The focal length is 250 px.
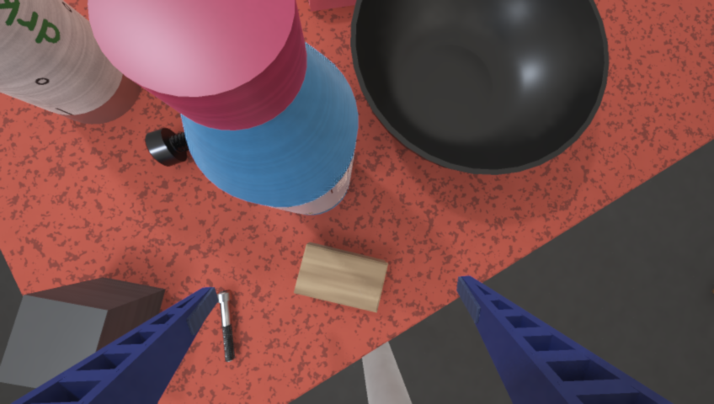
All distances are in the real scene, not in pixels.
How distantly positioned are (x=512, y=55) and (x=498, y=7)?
0.111 ft

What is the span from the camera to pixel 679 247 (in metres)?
1.147

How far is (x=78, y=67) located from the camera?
5.34 inches

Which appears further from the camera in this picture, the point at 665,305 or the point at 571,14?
the point at 665,305

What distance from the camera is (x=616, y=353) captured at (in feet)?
3.570

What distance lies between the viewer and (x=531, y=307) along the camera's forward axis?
108.5 centimetres

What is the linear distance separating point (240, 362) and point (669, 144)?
0.354 metres

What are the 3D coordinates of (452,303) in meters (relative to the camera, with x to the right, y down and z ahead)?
(0.411, 0.436, 1.067)

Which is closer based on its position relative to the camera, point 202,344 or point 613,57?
point 202,344

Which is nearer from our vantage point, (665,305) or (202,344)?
(202,344)

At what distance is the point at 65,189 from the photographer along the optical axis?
0.543 ft

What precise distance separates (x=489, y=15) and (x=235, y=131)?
213 millimetres

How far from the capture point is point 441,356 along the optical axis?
104.5 centimetres

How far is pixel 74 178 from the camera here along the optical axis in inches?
6.55

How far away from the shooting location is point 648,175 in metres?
0.190

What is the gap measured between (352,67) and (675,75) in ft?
0.851

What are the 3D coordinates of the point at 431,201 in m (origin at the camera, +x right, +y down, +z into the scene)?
(0.054, 0.000, 0.179)
